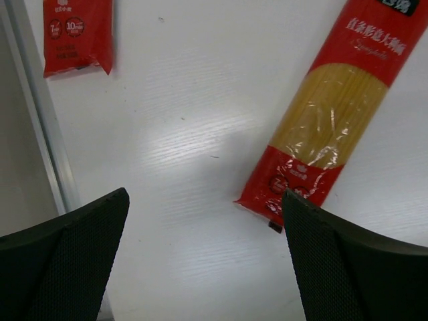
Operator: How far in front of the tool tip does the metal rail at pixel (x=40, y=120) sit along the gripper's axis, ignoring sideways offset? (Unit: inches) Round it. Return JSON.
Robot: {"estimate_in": 6}
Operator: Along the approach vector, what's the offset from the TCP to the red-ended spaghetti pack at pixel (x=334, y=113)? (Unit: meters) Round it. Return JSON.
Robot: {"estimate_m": 0.13}
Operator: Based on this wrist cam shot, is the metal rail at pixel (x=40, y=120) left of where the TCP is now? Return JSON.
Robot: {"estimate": true}
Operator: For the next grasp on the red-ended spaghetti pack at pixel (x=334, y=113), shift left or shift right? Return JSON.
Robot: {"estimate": "right"}
